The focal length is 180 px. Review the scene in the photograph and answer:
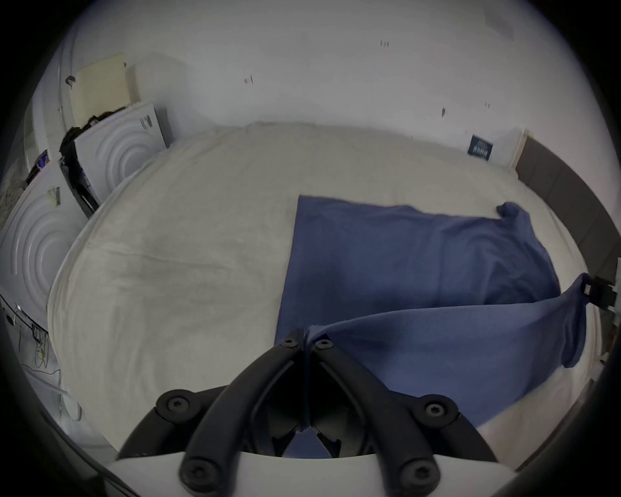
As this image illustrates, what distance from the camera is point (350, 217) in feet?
0.855

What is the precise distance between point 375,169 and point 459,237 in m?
0.233

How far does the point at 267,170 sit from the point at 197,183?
0.166 m

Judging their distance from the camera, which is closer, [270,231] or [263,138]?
[270,231]

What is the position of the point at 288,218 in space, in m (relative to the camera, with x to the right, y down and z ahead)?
(-0.033, -0.045, 0.263)

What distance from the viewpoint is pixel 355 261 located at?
0.213 m

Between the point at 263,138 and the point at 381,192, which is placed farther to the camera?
the point at 263,138

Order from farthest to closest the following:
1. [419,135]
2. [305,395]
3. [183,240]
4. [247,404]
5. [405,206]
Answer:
[419,135] > [405,206] > [183,240] > [305,395] > [247,404]

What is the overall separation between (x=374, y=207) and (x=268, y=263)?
0.185m

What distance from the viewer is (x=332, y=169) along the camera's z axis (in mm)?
368

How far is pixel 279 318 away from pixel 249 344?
0.040 metres

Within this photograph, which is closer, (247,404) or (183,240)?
(247,404)

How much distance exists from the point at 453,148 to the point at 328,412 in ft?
3.881

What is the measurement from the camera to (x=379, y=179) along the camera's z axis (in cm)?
34.4

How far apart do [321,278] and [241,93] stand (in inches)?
40.70

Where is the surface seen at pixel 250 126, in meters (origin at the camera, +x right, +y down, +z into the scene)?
(-0.286, -0.580, 0.713)

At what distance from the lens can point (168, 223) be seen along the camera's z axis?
0.881ft

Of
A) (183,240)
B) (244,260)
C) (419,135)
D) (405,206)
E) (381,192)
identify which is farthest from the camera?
(419,135)

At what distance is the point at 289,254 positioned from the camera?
0.731ft

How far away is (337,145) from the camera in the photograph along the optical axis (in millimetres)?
487

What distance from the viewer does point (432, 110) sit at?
600 mm

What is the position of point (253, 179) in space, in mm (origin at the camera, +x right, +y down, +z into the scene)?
(-117, -142, 345)

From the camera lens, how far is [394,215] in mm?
267
